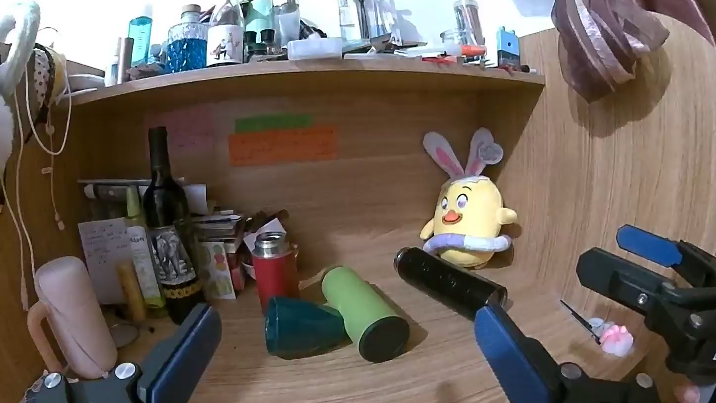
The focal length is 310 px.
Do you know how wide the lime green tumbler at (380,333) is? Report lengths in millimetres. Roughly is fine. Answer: ~57 millimetres
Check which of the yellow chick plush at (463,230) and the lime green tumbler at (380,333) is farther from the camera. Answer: the yellow chick plush
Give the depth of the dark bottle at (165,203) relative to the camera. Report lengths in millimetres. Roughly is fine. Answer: ~363 millimetres
